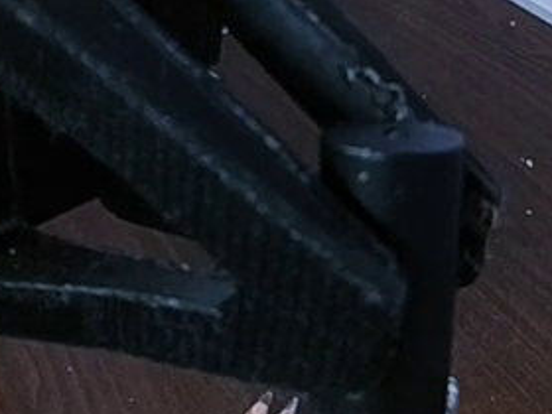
<question>How much is the distance from pixel [267, 87] to pixel [426, 247]? Use centimeters.</question>
<answer>~61.9 cm.</answer>
<question>Pixel [426, 247] is how far from the camera? Use centimeters.</question>
<answer>~6.2 cm.</answer>
<question>Report the depth value at pixel [470, 0]. Use centimeters.</question>
<answer>~71.9 cm.</answer>
<question>Quick one: pixel [418, 164] nearer the lens than pixel [267, 87]? Write 1 for yes and 0 for no.</question>
<answer>1</answer>
<question>How far back from the lens is pixel [385, 4]? Use centimeters.</question>
<answer>~73.6 cm.</answer>
